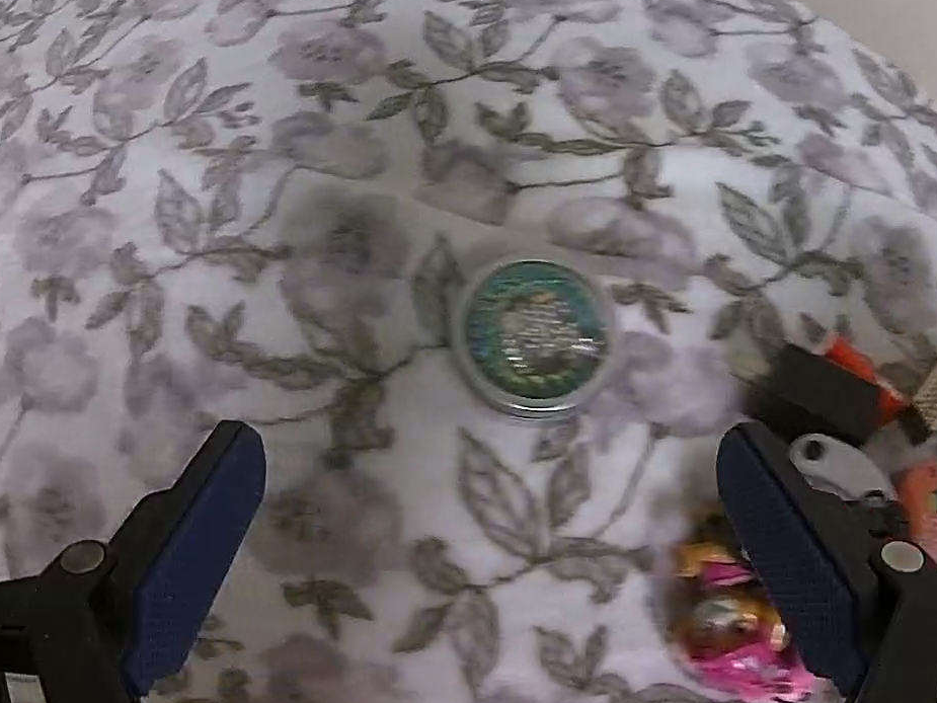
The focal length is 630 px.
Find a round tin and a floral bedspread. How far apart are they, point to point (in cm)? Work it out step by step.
Round tin: at (531, 338), depth ≈ 25.1 cm
Floral bedspread: at (205, 173), depth ≈ 31.6 cm
Difference across the image ≈ 19.0 cm
Depth difference = 31.6 - 25.1 = 6.5 cm
Distance = √(difference across the image² + depth difference²) = √(19.0² + 6.5²) = 20.1 cm
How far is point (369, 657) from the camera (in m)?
0.21
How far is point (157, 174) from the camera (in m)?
0.32
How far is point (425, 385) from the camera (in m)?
0.27
